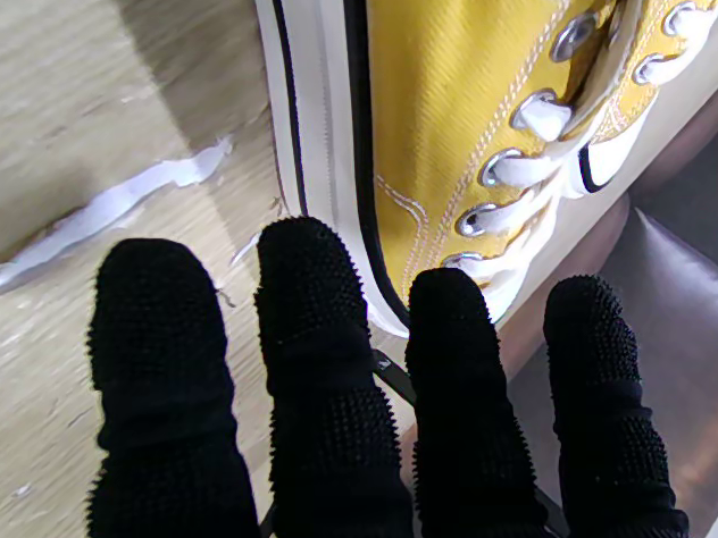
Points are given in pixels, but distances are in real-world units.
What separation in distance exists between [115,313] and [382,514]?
49 millimetres

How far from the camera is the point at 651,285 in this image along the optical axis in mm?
493

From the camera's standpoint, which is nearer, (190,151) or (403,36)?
(403,36)

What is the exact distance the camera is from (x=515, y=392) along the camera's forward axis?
18.53 inches

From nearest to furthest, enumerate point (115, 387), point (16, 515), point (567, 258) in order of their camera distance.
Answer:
point (115, 387) < point (16, 515) < point (567, 258)

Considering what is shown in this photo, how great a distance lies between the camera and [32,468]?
17.4 centimetres

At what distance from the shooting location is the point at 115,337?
3.75 inches

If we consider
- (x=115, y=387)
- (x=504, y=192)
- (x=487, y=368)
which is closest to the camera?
(x=115, y=387)

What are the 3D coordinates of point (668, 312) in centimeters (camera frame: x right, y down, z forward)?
(25.7, 3.6, 48.0)

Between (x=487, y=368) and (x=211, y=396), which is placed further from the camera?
(x=487, y=368)

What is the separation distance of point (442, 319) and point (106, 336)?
2.28 inches

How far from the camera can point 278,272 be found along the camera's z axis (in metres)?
0.109

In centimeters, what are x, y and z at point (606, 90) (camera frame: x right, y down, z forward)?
(4.9, -3.5, 11.8)

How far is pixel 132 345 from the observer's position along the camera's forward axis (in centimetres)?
9.4

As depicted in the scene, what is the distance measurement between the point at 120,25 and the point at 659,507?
5.01 inches

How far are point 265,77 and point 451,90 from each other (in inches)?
2.08

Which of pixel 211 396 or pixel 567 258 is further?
pixel 567 258

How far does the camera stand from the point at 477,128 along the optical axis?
12.3cm

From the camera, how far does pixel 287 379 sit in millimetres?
105

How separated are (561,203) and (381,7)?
0.344 m

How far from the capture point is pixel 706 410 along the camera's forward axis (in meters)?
0.440

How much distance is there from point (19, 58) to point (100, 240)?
4.4 cm

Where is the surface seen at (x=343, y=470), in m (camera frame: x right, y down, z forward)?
(-0.002, 0.031, 0.096)
